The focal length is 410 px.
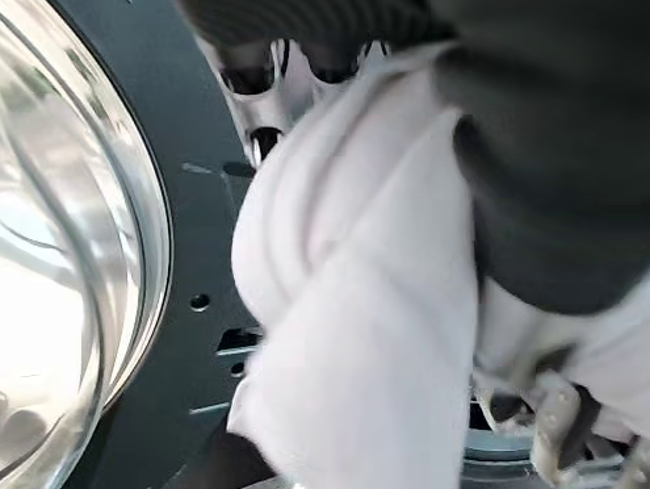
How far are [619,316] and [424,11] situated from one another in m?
0.063

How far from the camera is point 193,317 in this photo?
25.6 cm

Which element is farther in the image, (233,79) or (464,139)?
(233,79)

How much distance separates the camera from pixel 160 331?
0.251 m

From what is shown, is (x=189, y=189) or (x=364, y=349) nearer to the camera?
(x=364, y=349)

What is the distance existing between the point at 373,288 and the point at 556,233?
0.031m

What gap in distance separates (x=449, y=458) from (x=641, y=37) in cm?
7.2

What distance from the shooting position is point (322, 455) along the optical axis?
7.4 centimetres

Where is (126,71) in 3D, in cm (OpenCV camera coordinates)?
(-9.9, -8.6, 22.6)

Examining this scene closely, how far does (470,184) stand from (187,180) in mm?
205

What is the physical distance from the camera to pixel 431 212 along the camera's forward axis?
0.073 m

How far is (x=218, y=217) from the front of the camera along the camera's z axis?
25.3 centimetres

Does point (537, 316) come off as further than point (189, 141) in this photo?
No

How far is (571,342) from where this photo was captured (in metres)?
0.078

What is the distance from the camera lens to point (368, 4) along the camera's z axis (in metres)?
0.065

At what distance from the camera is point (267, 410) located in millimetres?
79

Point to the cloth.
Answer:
(360, 380)

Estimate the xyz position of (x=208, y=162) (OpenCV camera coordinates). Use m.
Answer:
(-0.066, -0.046, 0.247)
